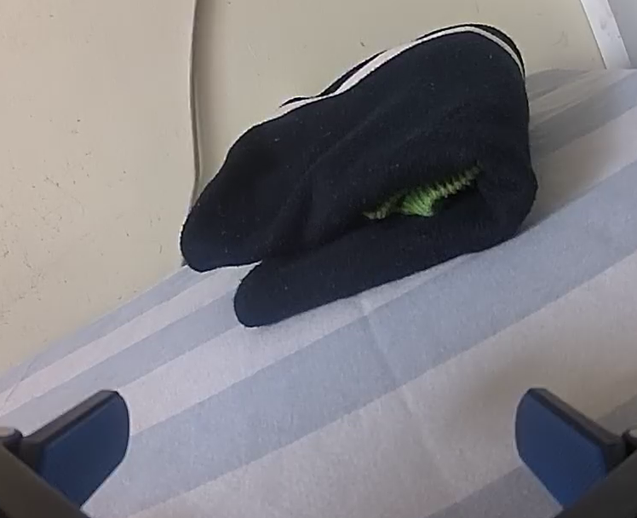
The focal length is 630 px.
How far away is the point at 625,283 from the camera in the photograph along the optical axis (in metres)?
0.20

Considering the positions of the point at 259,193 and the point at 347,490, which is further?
the point at 259,193

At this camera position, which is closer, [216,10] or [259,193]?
[259,193]

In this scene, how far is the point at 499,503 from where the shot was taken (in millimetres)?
146

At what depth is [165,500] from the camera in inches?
8.39

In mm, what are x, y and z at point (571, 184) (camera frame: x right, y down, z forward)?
(116, -34, 275)

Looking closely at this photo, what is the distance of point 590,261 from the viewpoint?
0.22 metres

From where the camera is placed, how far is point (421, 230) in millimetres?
264

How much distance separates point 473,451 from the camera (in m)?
0.17

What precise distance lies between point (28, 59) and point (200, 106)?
0.14m

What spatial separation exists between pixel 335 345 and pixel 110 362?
0.16 metres

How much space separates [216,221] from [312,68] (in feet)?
0.68

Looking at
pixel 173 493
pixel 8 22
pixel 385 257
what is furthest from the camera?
pixel 8 22

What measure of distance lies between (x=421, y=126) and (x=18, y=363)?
403mm

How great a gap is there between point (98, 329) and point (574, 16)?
0.46m

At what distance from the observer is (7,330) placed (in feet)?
1.58

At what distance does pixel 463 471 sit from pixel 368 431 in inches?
1.67

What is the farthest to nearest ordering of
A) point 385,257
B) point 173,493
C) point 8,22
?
point 8,22, point 385,257, point 173,493

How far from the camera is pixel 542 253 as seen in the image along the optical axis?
23.9 cm

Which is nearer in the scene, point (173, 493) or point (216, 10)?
point (173, 493)

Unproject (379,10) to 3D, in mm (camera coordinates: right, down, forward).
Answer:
(46, -190, 460)

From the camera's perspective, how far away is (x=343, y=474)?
0.18 m

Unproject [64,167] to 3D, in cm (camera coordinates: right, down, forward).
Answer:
(-19.3, -7.0, 45.4)
